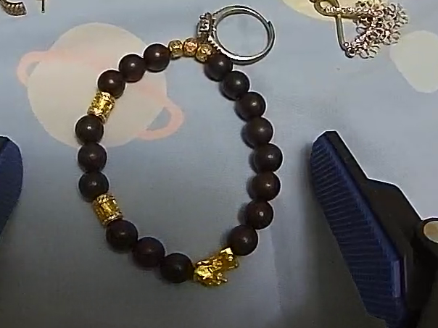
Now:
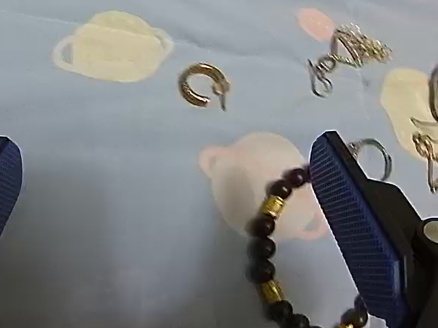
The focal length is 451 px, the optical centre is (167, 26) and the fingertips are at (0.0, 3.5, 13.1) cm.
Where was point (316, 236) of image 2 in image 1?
[165, 134]
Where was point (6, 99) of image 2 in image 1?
out of view
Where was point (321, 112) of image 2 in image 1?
out of view
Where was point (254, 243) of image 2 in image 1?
[79, 152]
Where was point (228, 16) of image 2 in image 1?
out of view
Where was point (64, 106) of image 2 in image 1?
out of view
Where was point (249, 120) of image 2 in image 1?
[72, 15]
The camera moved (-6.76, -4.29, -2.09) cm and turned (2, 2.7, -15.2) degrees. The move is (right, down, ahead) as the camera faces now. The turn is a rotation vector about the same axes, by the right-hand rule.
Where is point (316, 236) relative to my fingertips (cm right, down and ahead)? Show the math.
Match in image 1: (165, 134)
Lens distortion: too large to triangulate
Depth ≈ 14.3 cm
Right of the camera ≈ 5.3 cm
Down from the camera ≈ 7.5 cm
From the fingertips = (right, down, depth) − fingertips = (5.3, 7.5, 14.3) − (0.0, 3.5, 13.1) = (5.3, 4.0, 1.2) cm
Between the fingers? no
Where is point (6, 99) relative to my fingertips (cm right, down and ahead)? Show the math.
Match in image 1: out of view, so can't triangulate
Depth ≈ 15.2 cm
Right of the camera ≈ -5.8 cm
Down from the camera ≈ 2.6 cm
From the fingertips = (right, down, depth) − fingertips = (-5.8, 2.6, 15.2) − (0.0, 3.5, 13.1) = (-5.8, -0.9, 2.1) cm
Between the fingers? no
